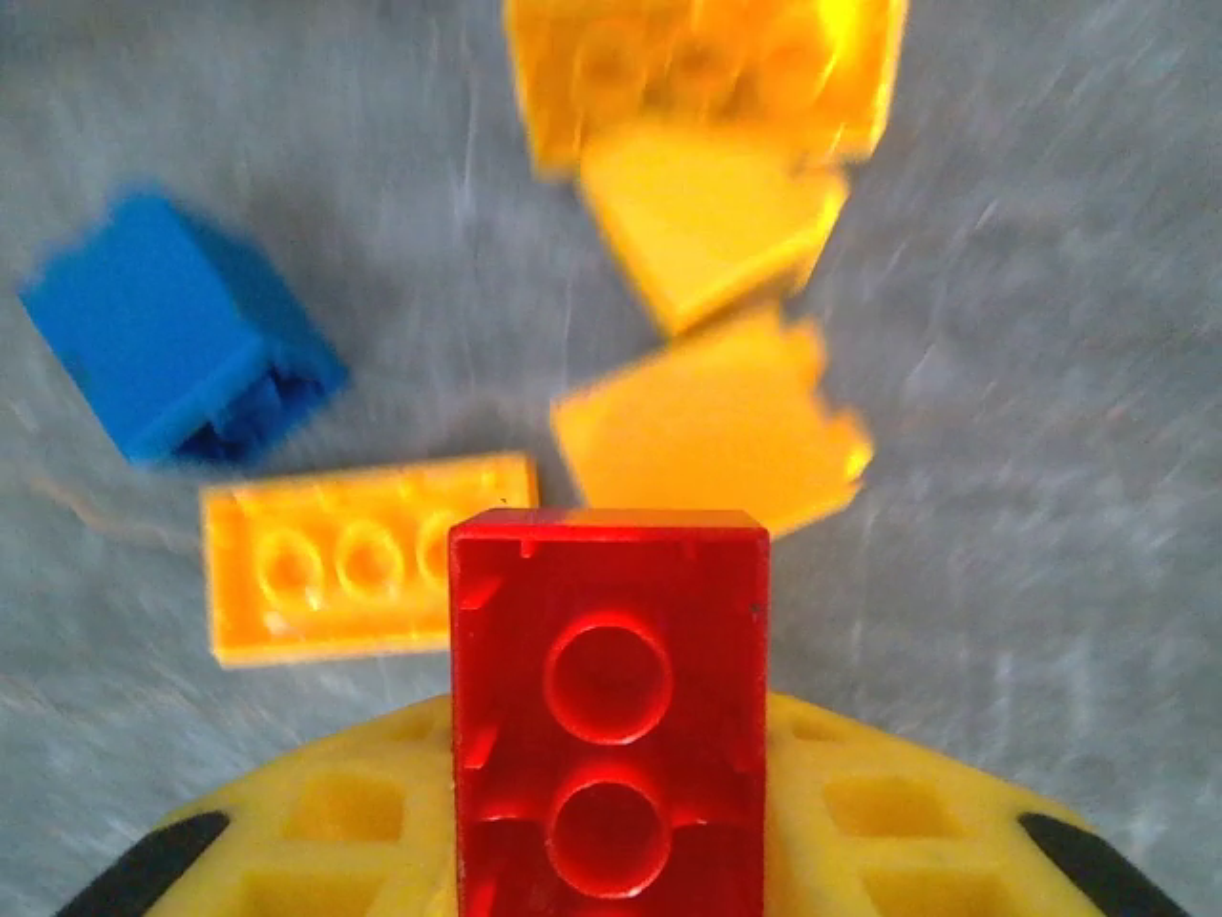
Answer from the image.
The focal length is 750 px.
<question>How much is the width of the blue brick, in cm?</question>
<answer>About 4.3 cm, judging by the image.</answer>
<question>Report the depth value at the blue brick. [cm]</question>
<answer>About 12.6 cm.</answer>
